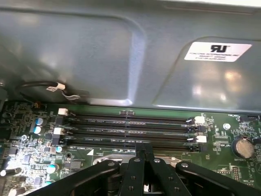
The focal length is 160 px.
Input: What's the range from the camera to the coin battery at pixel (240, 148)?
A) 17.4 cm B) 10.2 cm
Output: A) 17.4 cm
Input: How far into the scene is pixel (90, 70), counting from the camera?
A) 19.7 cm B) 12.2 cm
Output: B) 12.2 cm
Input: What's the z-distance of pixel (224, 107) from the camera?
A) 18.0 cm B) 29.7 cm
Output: A) 18.0 cm
